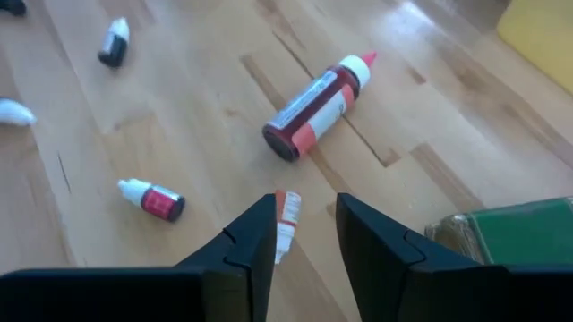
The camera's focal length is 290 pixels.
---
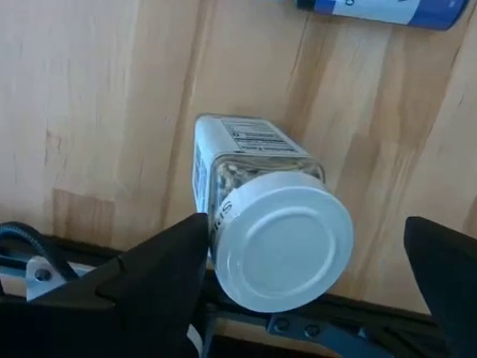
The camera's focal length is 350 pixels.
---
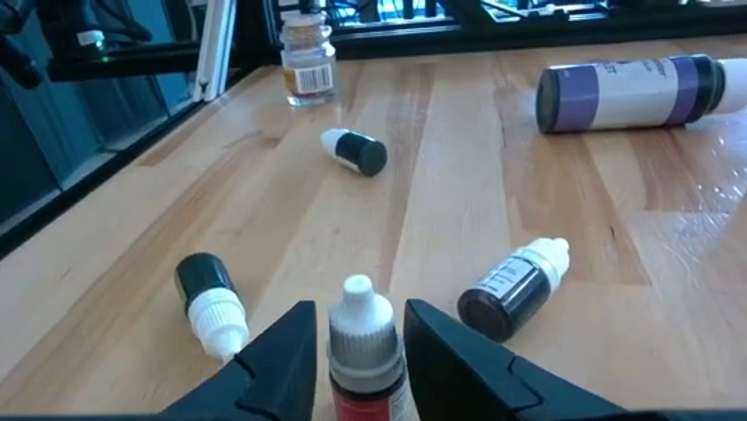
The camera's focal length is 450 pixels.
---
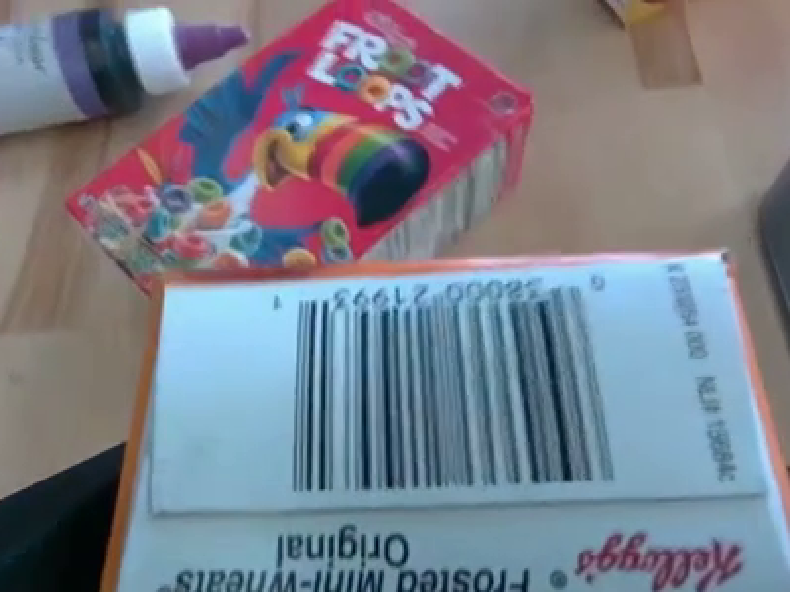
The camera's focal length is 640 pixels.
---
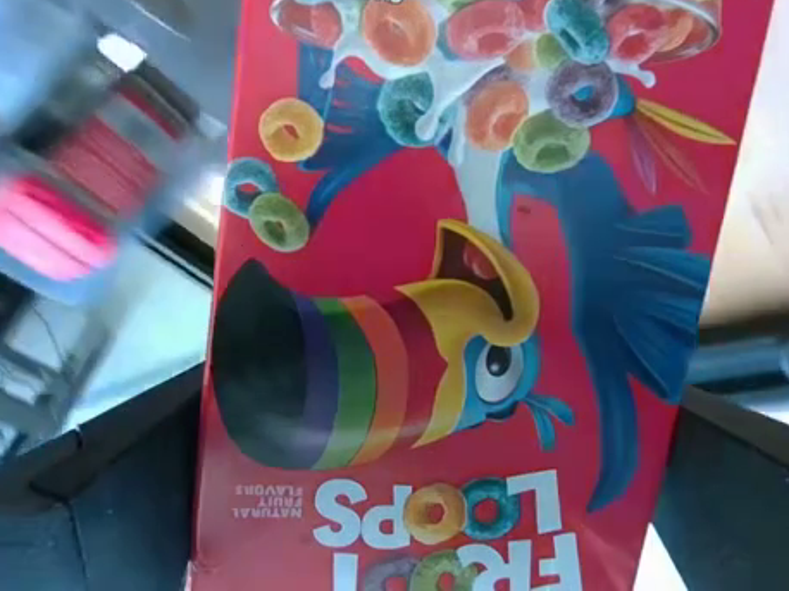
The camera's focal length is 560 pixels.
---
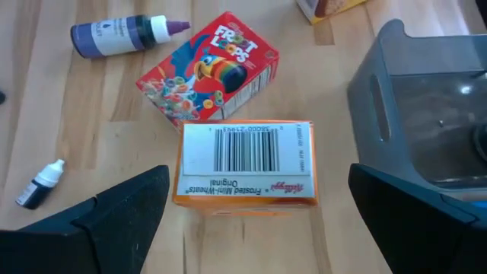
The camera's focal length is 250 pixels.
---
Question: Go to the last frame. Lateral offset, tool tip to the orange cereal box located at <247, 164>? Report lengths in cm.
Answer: 0.8 to the left

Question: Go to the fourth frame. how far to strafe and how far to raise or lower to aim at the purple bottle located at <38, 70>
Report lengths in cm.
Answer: 12.0 to the left, then 6.9 up

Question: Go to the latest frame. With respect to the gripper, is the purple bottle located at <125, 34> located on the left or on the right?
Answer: left

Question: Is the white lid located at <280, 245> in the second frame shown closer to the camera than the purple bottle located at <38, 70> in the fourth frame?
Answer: Yep

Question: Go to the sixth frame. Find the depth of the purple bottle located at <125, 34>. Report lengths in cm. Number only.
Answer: 25.1

